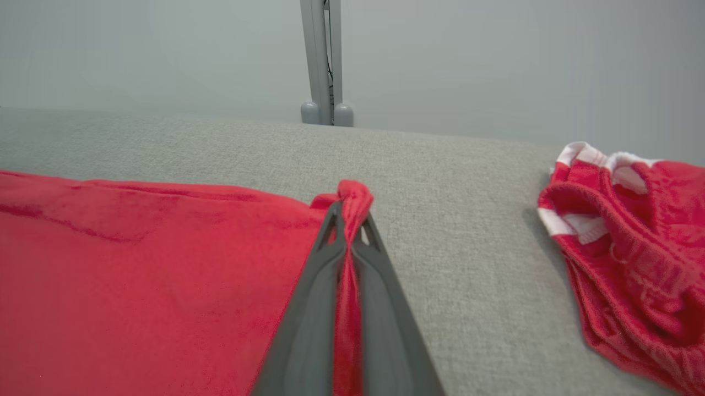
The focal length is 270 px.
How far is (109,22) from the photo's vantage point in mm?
502

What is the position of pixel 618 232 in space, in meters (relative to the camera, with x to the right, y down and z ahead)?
(0.128, 0.019, 0.124)

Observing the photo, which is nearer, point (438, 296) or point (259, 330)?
point (259, 330)

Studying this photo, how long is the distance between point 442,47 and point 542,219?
1.257 feet

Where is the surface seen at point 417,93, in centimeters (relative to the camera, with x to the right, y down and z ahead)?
(12.4, -18.9, 50.4)

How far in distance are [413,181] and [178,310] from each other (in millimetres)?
164

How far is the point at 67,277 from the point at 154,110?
639 mm

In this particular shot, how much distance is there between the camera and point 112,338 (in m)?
0.111

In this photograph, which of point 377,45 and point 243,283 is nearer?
point 243,283

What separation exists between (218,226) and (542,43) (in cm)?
52.3

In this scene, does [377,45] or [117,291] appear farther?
[377,45]

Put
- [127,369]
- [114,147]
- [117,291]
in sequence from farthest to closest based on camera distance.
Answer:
[114,147] → [117,291] → [127,369]

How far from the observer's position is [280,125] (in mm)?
273

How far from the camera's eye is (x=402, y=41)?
1.467 feet

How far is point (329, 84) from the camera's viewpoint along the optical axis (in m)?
0.538

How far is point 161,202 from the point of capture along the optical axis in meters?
0.160

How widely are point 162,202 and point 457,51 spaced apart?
1.545 feet

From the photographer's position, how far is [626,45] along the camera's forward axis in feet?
1.279

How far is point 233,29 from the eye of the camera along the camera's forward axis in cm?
47.8

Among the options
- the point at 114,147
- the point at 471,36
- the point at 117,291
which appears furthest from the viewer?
the point at 471,36

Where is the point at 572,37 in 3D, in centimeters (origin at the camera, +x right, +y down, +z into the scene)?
(34.0, -24.1, 39.9)

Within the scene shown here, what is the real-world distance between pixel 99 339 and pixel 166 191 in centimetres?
8.5

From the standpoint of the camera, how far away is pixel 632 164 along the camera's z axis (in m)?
0.145
